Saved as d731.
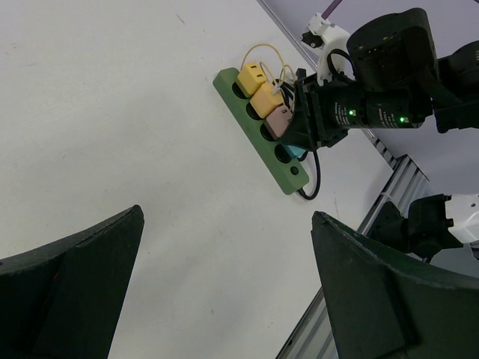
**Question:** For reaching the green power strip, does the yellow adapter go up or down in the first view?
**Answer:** Down.

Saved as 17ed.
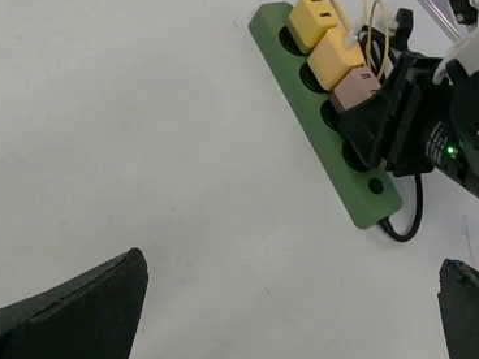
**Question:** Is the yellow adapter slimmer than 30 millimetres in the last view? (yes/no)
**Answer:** No.

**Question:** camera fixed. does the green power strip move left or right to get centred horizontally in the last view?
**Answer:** Left.

